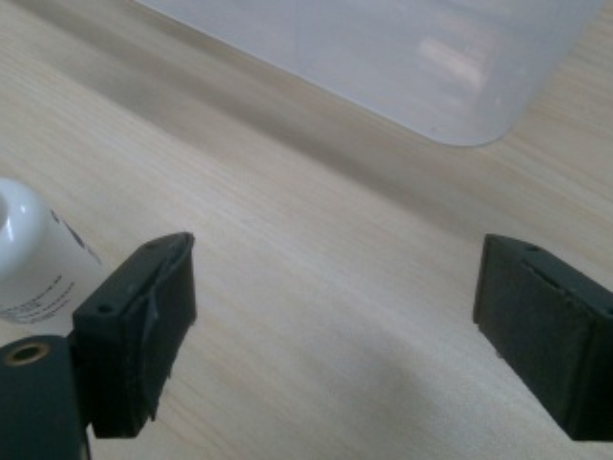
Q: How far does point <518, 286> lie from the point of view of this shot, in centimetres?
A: Point <518, 286> sits about 8.4 cm away.
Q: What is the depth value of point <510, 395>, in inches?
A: Maybe 5.2 in.
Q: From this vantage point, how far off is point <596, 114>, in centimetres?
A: The depth is 18.5 cm.
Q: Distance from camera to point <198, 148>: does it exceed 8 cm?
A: yes
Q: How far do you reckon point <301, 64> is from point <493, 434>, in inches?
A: Roughly 6.4 in.
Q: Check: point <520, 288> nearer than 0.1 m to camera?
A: yes
